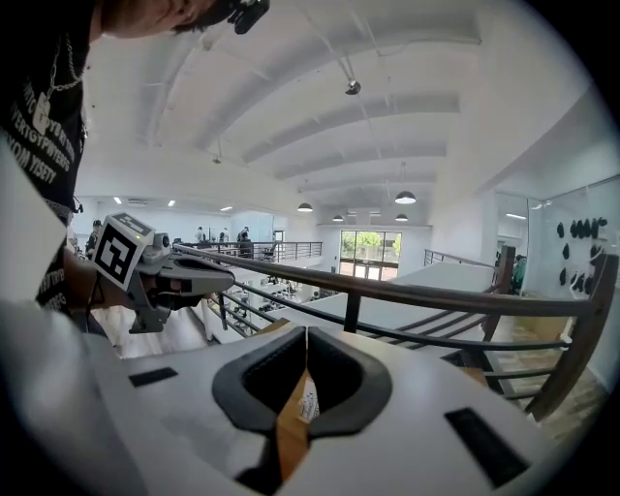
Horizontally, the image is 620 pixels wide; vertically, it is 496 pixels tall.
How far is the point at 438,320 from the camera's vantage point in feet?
4.78

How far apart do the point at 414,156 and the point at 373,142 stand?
1.13 m

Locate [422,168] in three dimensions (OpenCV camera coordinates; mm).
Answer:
(3470, -2612, 3460)

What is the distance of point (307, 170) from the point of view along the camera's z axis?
4512 mm

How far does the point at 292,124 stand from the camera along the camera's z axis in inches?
104.22

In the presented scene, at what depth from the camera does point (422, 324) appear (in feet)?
5.16

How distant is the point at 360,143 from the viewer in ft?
10.42

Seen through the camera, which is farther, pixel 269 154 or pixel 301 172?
pixel 301 172

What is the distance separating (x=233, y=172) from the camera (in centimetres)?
397.9

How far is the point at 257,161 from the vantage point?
4.12 metres

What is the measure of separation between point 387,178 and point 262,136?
4178 mm

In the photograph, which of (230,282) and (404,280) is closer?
(230,282)

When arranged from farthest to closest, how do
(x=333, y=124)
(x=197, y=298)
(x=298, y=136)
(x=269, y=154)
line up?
(x=269, y=154)
(x=298, y=136)
(x=333, y=124)
(x=197, y=298)

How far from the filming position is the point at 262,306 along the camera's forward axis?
18.266 ft

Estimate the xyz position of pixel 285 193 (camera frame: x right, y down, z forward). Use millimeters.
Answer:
(-949, -2370, 5506)

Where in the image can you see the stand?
(308, 400)

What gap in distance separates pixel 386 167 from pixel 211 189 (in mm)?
5330

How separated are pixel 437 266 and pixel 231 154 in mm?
5408
